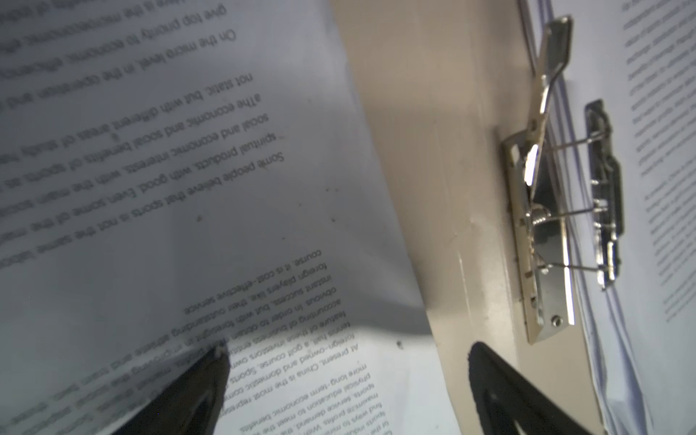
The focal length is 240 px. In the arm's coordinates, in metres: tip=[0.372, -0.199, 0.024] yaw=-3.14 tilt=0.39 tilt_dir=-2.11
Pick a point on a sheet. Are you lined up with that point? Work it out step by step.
Sheet: at (199, 224)
Where the gripper would land: (340, 341)
Error right in the image: about -0.051 m
Error up in the image: about 0.049 m
Image right, in the arm's axes = (cos(yaw), sin(yaw)) = (cos(-3.14), sin(-3.14)) = (-1.000, -0.002)
Image up, in the arm's axes = (-sin(yaw), cos(yaw)) = (0.002, -1.000)
Move = error right * image right + error up * image up = -0.051 * (-1.000, -0.002) + 0.049 * (0.002, -1.000) = (0.051, -0.049) m
Target = tip + move = (0.372, -0.199) + (0.051, -0.049) = (0.423, -0.248) m
Length of the move = sqrt(0.051^2 + (-0.049)^2) = 0.071 m
Lined up (within 0.02 m)? 0.071 >= 0.02, so no
